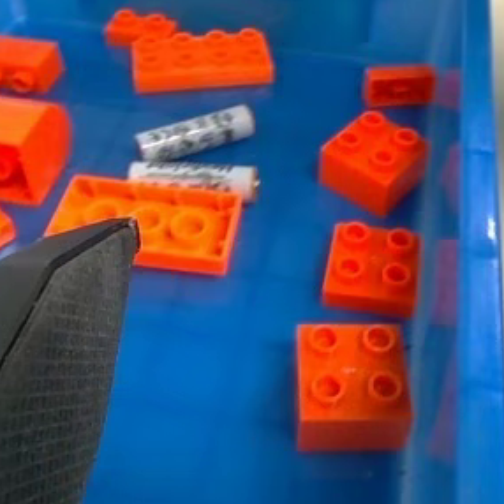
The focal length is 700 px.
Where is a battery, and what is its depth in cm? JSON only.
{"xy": [177, 140], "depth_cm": 26.1}
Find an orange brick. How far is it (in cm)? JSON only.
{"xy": [189, 226], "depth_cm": 23.2}
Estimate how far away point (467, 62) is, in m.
0.234
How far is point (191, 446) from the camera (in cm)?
18.6
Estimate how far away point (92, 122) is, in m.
0.283
